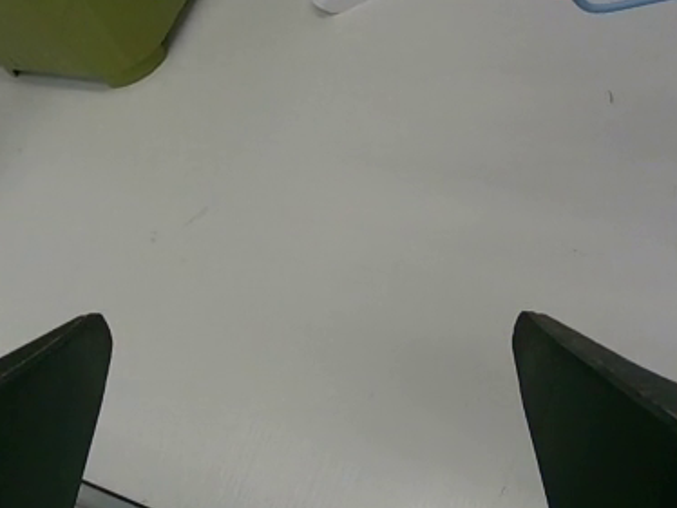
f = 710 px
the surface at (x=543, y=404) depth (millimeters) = 135
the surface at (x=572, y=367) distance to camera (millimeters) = 119
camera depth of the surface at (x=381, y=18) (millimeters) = 682
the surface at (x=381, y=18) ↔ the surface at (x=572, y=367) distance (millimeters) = 615
